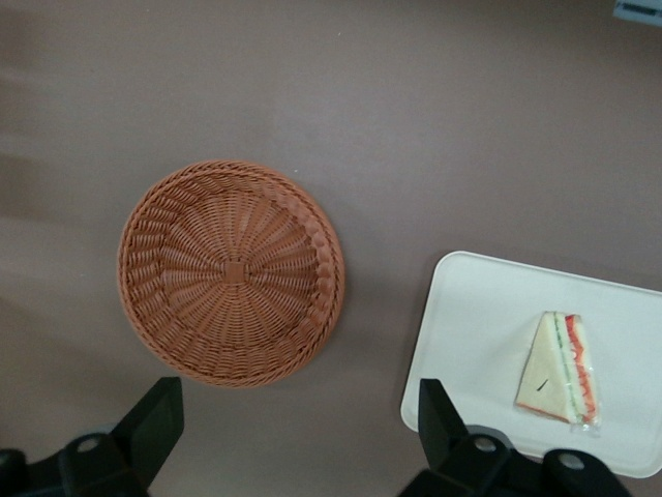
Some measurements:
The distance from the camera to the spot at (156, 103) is 536mm.
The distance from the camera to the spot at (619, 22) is 496mm.
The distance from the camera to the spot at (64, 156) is 551mm.
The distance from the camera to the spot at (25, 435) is 609mm.
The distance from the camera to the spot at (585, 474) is 90mm.
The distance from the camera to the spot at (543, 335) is 533mm.
